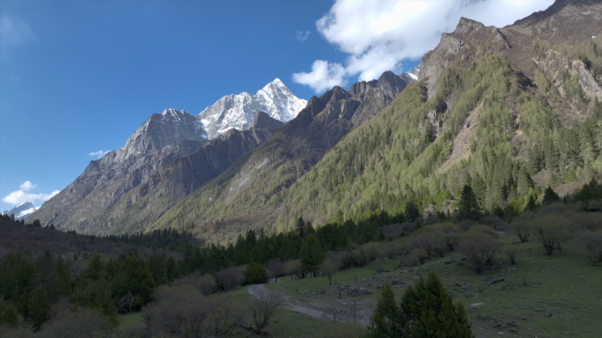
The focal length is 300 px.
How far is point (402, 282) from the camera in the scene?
4922 centimetres

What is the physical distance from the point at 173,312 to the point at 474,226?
61.3 metres

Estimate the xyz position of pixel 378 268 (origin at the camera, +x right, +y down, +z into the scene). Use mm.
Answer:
(16621, 21316, 64750)

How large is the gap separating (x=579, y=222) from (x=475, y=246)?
61.6ft

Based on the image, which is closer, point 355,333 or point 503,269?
point 355,333

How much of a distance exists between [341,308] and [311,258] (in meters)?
31.3

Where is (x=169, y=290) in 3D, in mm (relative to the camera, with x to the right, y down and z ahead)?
(-22304, 20514, 51438)

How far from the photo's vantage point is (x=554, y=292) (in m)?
34.0

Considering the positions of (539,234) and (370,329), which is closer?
(370,329)

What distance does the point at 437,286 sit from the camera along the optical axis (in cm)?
1959

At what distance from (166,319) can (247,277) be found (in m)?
46.3

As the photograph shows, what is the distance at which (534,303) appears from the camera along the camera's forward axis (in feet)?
105

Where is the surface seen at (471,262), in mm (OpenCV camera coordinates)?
(27431, 15098, 48875)

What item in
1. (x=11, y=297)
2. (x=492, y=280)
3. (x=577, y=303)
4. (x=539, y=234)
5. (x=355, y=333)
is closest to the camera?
(x=355, y=333)

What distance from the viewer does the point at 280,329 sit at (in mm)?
36781

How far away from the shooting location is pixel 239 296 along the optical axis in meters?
58.6

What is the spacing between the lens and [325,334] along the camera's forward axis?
24.3 meters

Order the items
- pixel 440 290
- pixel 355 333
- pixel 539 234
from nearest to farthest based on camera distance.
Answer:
pixel 440 290
pixel 355 333
pixel 539 234

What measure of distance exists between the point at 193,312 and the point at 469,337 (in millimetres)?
25198

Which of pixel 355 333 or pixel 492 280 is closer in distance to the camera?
pixel 355 333

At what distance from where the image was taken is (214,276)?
257 ft

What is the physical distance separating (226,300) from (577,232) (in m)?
51.6

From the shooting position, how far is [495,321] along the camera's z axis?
95.6 feet
